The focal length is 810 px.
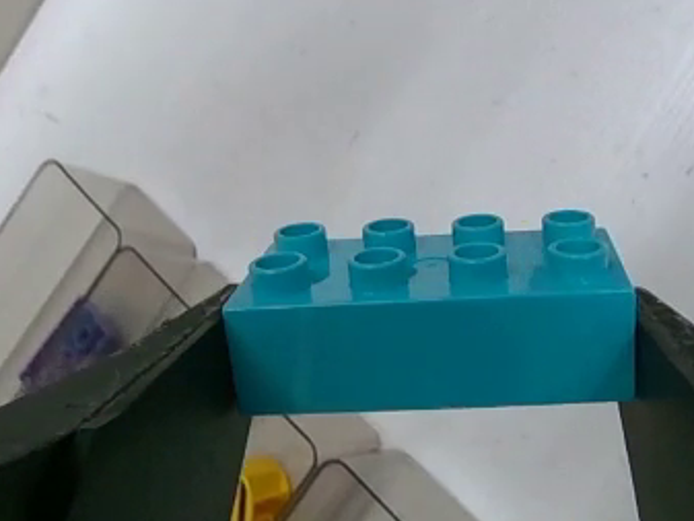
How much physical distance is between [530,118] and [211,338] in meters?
0.297

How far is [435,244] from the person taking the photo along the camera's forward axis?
150 mm

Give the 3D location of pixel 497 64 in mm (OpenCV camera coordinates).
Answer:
(77, -100, 400)

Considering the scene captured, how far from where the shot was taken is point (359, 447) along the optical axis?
400 millimetres

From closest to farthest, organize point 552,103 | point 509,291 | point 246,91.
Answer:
point 509,291, point 552,103, point 246,91

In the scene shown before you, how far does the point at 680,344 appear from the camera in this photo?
4.13 inches

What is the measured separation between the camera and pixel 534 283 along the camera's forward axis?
0.404 feet

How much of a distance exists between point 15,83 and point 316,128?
0.248 meters

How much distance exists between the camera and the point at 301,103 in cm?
45.8

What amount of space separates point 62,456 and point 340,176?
1.188ft

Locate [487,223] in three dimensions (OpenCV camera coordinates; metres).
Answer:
(0.026, -0.007, 0.150)

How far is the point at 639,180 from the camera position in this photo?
0.357 m

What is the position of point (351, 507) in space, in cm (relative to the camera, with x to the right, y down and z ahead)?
(0.3, 12.2, 41.1)

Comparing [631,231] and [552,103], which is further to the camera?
[552,103]

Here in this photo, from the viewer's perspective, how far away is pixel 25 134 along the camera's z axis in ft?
1.855

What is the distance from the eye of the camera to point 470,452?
1.259 ft

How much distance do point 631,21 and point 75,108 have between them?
1.175 ft

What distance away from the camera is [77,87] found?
0.548 meters

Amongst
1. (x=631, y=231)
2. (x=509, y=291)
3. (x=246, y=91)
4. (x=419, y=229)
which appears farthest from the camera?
(x=246, y=91)

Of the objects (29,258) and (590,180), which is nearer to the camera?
(590,180)

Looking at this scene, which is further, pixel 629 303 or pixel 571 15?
pixel 571 15

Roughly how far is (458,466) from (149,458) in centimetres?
30.3

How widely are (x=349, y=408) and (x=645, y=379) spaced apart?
1.86 inches
